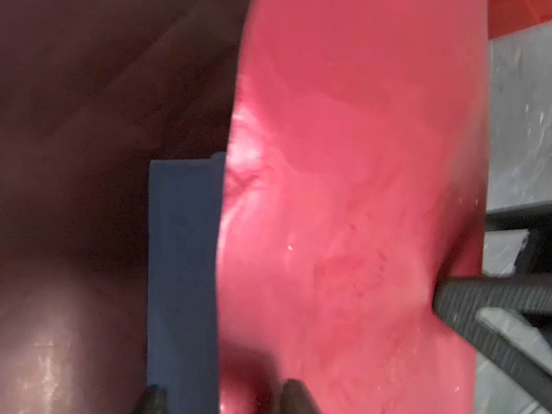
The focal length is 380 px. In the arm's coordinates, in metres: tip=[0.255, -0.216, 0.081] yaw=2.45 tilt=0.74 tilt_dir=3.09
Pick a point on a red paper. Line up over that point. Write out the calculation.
Red paper: at (355, 191)
Going straight down, the gripper lands at: (220, 411)
Gap right in the image ≈ 0.047 m
Gap up in the image ≈ 0.050 m
Image right, in the arm's axes = (cos(yaw), sin(yaw)) = (cos(2.45), sin(2.45)) = (-0.770, 0.638)
Image up, in the arm's axes = (-sin(yaw), cos(yaw)) = (-0.638, -0.770)
Move = gap right × image right + gap up × image up = 0.047 × (-0.770, 0.638) + 0.050 × (-0.638, -0.770) = (-0.068, -0.009) m
New position = tip + move = (0.255, -0.216) + (-0.068, -0.009) = (0.187, -0.225) m
Length of the move = √((-0.068)² + (-0.009)²) = 0.069 m
Already lined up (within 0.02 m)? 0.069 ≥ 0.02, so no
